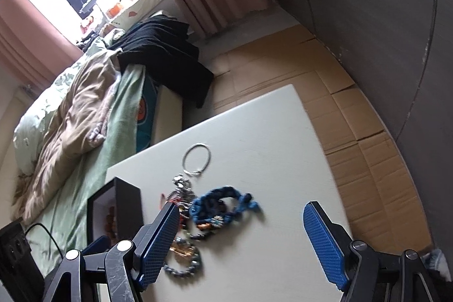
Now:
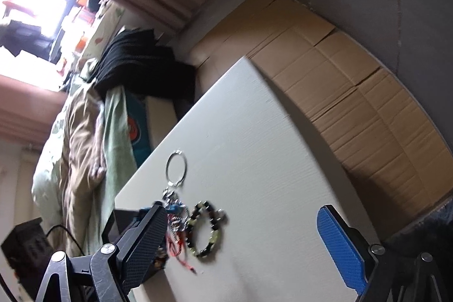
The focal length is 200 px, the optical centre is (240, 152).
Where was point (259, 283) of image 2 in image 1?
[259, 280]
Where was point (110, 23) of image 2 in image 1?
[149, 2]
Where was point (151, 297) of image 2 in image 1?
hidden
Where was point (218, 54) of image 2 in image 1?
[239, 71]
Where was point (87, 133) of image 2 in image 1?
[96, 96]
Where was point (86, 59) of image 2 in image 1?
[114, 27]
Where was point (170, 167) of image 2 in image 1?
[190, 156]
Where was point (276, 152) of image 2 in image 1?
[303, 169]
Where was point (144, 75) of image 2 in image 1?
[167, 64]
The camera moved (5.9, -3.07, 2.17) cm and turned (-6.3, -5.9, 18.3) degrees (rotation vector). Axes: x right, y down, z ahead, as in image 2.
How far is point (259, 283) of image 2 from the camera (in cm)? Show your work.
Same point in image 1: (259, 280)
Lens distortion: too large to triangulate
Estimated depth ≈ 17.1 cm
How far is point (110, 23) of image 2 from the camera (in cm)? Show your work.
Same point in image 1: (149, 2)
Lens distortion: too large to triangulate
Estimated depth ≈ 108.0 cm
